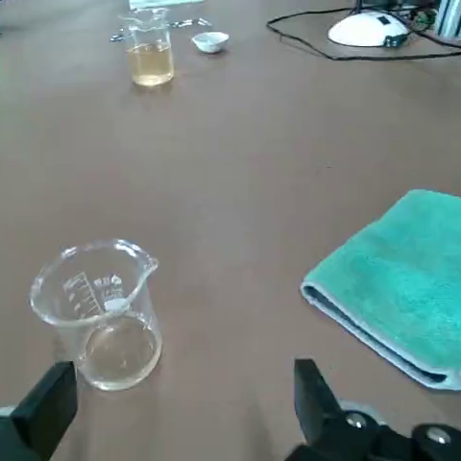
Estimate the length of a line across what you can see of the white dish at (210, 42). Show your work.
Actual size ≈ 5.9 cm
Edges: (194, 42), (226, 42)
Size in pixels = 226 − 194 = 32 px
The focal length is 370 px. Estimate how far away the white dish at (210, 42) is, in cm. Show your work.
Distance from the camera = focal length × actual size ÷ size in pixels = 370 × 5.9 ÷ 32 = 68.2 cm
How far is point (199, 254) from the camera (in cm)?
30.1
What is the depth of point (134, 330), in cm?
24.6
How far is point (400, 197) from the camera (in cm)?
33.6
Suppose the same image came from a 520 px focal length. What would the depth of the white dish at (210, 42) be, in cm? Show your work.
Distance from the camera = focal length × actual size ÷ size in pixels = 520 × 5.9 ÷ 32 = 95.9 cm
